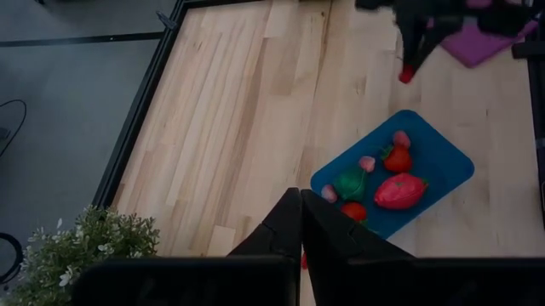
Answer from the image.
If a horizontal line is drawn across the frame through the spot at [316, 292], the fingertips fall above it.
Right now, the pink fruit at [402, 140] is 15in from the gripper tips.
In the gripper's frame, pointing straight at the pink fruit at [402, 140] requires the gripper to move down.
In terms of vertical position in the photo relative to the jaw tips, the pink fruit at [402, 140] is further up.
